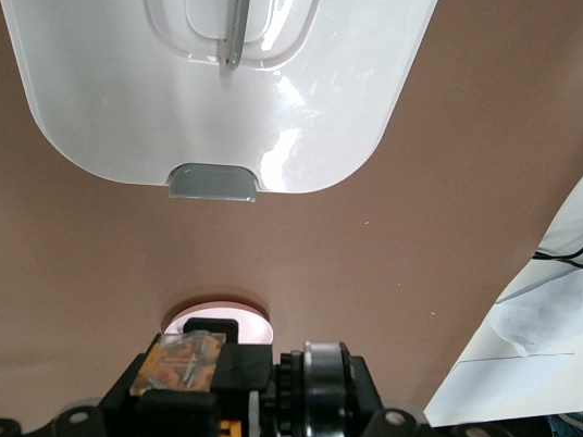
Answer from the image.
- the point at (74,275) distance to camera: 22 inches
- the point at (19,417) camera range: 32 inches
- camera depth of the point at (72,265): 22 inches
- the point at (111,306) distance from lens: 25 inches
